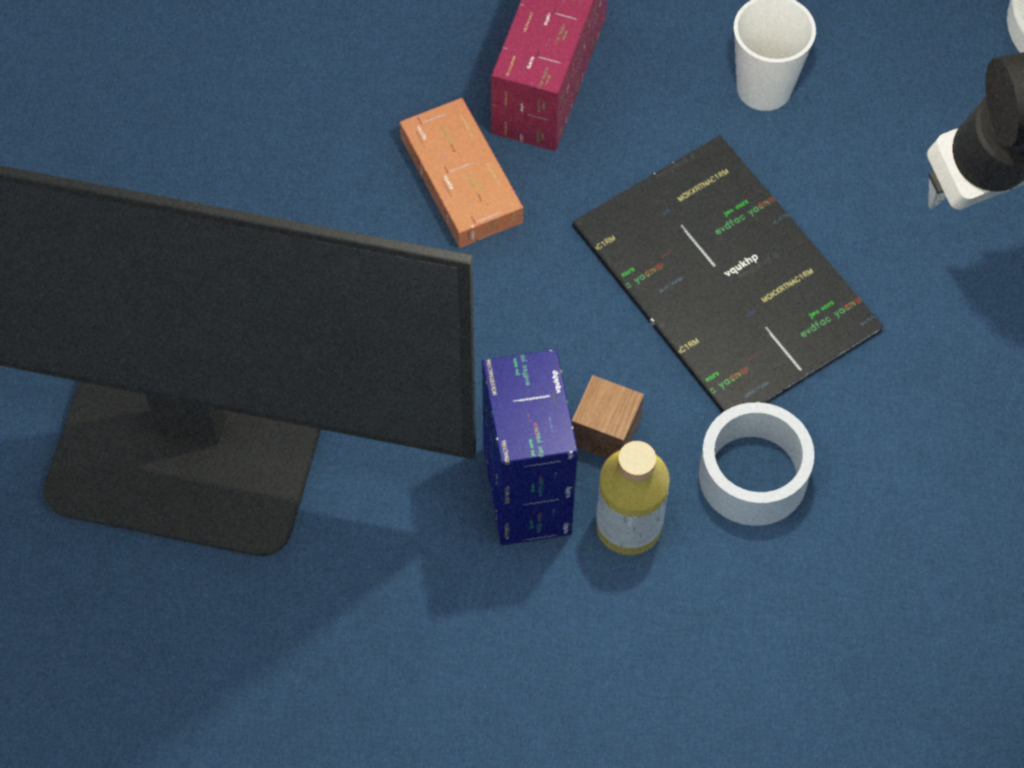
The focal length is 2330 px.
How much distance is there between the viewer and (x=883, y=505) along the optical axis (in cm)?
202.1

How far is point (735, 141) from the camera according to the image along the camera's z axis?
7.191ft

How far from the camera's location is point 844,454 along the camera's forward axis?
6.703ft

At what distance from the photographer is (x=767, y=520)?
6.576 feet

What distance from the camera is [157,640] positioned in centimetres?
196.0

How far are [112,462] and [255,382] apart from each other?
0.697ft

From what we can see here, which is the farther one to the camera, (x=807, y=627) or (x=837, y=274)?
(x=837, y=274)

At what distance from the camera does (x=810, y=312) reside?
6.877ft

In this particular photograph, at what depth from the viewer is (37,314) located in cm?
185.6

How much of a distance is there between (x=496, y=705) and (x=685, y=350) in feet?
1.211

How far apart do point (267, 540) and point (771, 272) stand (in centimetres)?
51.7

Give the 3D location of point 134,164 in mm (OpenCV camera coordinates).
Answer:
(-352, -205, 2176)

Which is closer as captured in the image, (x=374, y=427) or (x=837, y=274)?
(x=374, y=427)

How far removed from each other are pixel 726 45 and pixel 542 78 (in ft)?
0.754

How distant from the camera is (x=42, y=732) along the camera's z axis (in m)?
1.922

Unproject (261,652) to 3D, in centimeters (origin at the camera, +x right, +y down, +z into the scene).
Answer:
(-21.0, 22.5, 195.6)

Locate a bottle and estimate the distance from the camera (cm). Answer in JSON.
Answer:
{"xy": [632, 499], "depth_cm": 191.0}

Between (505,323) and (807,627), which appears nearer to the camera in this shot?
(807,627)
